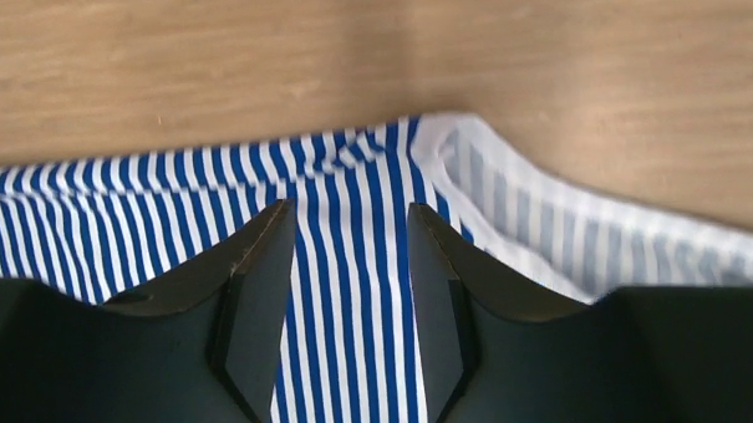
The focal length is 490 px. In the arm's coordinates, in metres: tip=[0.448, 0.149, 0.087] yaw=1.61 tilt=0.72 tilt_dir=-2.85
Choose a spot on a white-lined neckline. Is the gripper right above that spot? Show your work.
White-lined neckline: at (543, 215)
Where the gripper would land: (382, 167)
Gap right in the image: about 0.068 m
Gap up in the image: about -0.018 m
Image right, in the arm's axes = (cos(yaw), sin(yaw)) = (cos(1.61), sin(1.61)) = (-0.039, 0.999)
Image up, in the arm's axes = (-sin(yaw), cos(yaw)) = (-0.999, -0.039)
Move = gap right * image right + gap up * image up = 0.068 * (-0.039, 0.999) + (-0.018) * (-0.999, -0.039) = (0.015, 0.069) m
New position = tip + move = (0.448, 0.149) + (0.015, 0.069) = (0.463, 0.218) m
Length of the move = sqrt(0.015^2 + 0.069^2) = 0.071 m
Lined up (within 0.02 m)? 0.071 >= 0.02, so no
